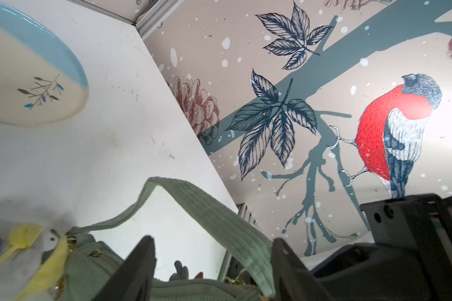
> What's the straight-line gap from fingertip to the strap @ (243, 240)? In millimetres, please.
31 mm.
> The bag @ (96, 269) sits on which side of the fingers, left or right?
Left.
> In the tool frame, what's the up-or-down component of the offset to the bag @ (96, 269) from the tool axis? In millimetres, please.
123 mm down.
